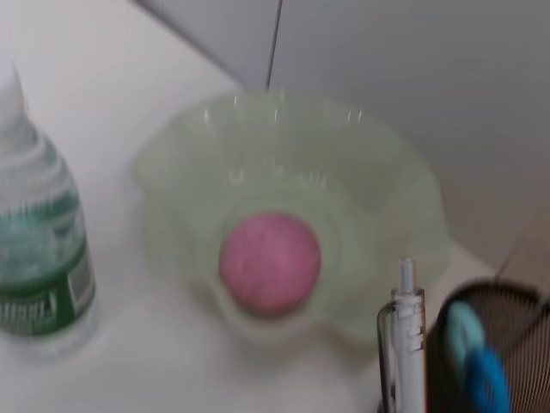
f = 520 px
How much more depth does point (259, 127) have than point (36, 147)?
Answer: 195 millimeters.
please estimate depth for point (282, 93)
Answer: It's roughly 452 millimeters from the lens.
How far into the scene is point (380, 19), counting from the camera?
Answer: That's 368 millimeters.
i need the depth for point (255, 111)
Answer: 419 millimeters.
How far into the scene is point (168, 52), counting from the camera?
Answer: The camera is 556 millimeters from point (168, 52).
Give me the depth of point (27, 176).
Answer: The depth is 225 millimeters.
